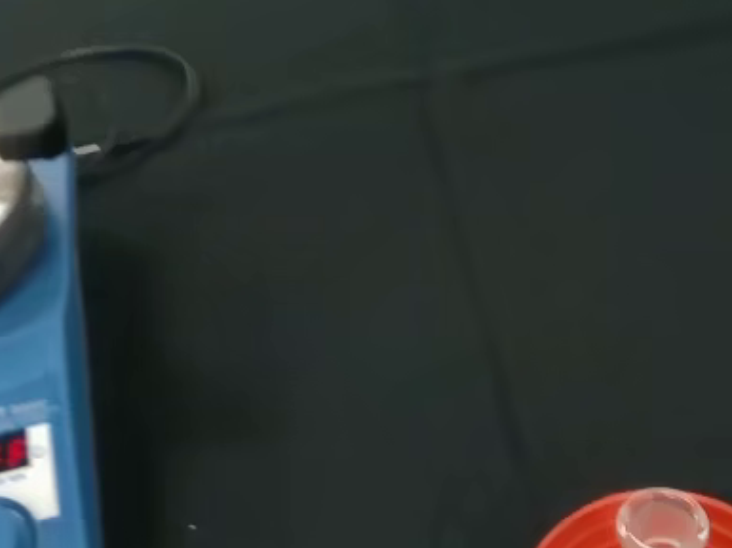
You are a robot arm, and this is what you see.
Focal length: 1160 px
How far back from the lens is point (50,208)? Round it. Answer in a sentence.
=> Point (50,208) lies at roughly 56cm from the camera.
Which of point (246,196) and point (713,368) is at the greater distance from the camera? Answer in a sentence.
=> Between point (246,196) and point (713,368), the greater distance from the camera belongs to point (246,196).
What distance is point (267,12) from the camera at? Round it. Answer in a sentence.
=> The camera sees point (267,12) at a depth of 78cm.
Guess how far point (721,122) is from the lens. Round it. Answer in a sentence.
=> The picture puts point (721,122) at a depth of 62cm.
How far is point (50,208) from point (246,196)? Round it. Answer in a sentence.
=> A straight line from point (50,208) to point (246,196) would be 12cm long.
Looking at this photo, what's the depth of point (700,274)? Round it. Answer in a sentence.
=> The distance from the camera to point (700,274) is 54cm.
